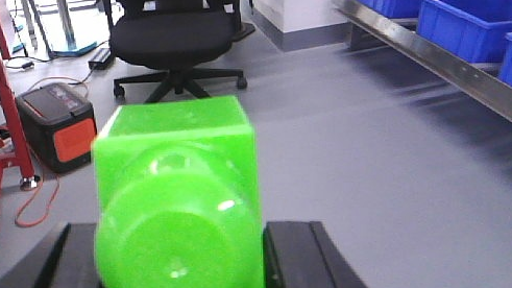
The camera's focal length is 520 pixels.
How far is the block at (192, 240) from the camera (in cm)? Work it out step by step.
True size ~ 2.9 cm
Edges: (94, 247), (262, 236)
Apparent size = sqrt((262 - 94)**2 + (247 - 236)**2) = 168 px
Depth = focal length * true size / apparent size = 520 * 2.9 / 168 = 9.0 cm
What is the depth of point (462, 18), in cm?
182.2
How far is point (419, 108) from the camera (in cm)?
222.2
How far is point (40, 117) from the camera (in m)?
1.947
